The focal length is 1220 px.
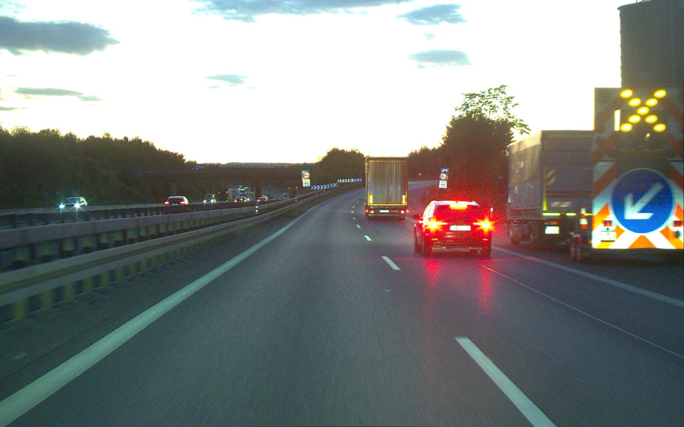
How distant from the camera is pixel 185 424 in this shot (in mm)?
8218

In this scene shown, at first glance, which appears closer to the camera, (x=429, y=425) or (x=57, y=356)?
(x=429, y=425)

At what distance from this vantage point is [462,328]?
14240 millimetres

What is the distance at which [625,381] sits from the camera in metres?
10.3

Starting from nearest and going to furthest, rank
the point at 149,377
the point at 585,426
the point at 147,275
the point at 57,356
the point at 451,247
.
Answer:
the point at 585,426 < the point at 149,377 < the point at 57,356 < the point at 147,275 < the point at 451,247

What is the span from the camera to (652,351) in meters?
12.2

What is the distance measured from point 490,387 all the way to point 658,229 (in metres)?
18.4

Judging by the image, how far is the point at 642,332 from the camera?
1398 cm

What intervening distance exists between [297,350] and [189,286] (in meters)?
8.29

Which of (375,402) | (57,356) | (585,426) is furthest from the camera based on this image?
(57,356)

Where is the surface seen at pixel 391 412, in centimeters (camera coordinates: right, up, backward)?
(37, -145, -876)

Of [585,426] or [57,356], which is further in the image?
[57,356]

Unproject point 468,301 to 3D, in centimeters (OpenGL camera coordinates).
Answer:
(187, -134, -1776)

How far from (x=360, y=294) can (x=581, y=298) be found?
337 cm

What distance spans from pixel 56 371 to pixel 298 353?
7.90 feet

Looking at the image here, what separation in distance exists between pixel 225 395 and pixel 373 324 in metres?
5.39

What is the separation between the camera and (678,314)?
53.2ft

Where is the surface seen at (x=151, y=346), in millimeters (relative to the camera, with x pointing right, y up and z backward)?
(-1890, -1375, -12257)

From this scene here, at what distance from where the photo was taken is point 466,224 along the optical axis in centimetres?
2994

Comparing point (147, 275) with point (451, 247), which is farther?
point (451, 247)

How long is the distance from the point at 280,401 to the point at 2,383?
2.43 metres

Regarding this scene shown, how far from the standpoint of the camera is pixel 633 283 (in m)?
21.7

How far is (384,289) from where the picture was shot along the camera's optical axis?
1997 centimetres
